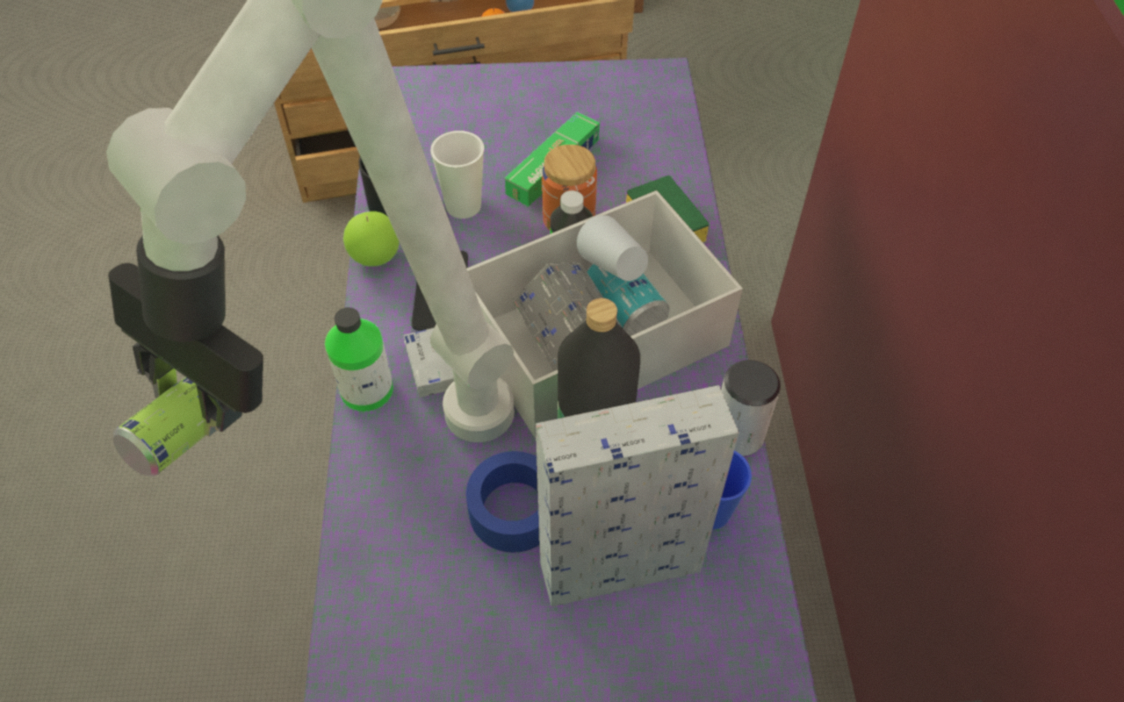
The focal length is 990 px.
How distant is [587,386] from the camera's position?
1017 millimetres

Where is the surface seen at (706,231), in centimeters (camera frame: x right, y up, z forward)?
(21.0, 17.4, 143.6)

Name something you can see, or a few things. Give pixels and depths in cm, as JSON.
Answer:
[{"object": "cup", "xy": [611, 248], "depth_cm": 124.4}, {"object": "jar", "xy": [568, 177], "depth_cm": 136.7}]

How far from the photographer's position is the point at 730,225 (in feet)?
8.332

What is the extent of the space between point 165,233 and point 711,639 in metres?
0.727

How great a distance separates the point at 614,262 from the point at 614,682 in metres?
0.497

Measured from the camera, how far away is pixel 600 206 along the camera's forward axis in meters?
1.500

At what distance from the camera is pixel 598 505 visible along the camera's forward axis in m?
0.949

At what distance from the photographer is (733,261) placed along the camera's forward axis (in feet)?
8.091

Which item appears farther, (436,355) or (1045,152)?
(436,355)

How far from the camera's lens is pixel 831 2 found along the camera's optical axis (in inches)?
122.68

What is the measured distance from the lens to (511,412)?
1.249 m

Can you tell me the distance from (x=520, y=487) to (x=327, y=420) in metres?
1.076

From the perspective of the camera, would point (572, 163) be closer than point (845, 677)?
Yes

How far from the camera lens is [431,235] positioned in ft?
3.070

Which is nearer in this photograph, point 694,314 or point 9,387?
point 694,314

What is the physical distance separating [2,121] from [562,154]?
211.7 centimetres

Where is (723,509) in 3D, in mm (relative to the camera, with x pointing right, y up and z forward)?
(183, -180, 1124)
